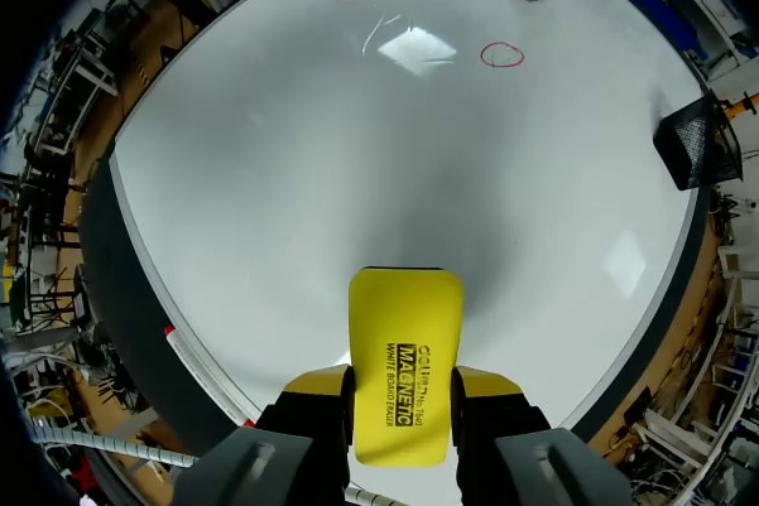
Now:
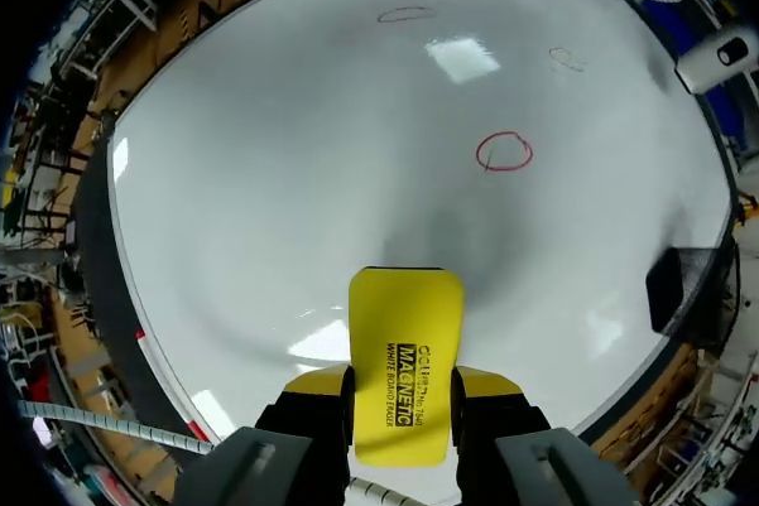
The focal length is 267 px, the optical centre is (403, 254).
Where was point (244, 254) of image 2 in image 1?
[289, 176]
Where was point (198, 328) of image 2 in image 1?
[241, 283]
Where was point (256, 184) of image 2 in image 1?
[292, 114]
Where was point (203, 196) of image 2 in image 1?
[233, 144]
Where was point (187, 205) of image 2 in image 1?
[215, 159]
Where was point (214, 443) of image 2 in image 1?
hidden
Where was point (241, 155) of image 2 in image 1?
[270, 99]
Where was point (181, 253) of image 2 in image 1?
[212, 207]
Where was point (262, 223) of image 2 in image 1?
[305, 143]
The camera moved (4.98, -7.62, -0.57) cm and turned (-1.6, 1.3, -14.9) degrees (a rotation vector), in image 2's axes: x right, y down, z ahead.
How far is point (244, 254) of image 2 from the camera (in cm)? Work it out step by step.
Same point in image 1: (289, 176)
Lens distortion: too large to triangulate
Depth ~ 16.7 cm
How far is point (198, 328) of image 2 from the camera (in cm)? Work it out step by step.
Same point in image 1: (241, 283)
Lens distortion: too large to triangulate
Depth ~ 16.6 cm
